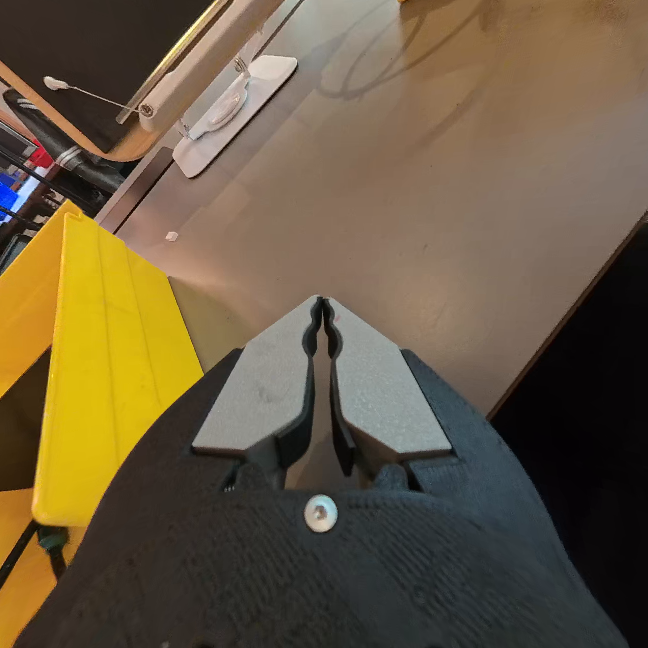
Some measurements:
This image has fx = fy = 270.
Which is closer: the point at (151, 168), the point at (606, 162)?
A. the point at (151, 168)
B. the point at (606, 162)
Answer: B. the point at (606, 162)
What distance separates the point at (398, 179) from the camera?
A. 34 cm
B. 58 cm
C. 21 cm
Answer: C. 21 cm
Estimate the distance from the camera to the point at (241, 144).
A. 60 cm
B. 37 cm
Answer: B. 37 cm
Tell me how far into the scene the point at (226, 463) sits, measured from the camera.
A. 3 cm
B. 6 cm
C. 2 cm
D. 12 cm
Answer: B. 6 cm
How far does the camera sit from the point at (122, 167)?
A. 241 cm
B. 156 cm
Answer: B. 156 cm
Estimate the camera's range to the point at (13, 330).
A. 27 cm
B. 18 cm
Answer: A. 27 cm
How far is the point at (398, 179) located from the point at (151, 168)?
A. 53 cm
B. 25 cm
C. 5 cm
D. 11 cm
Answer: A. 53 cm
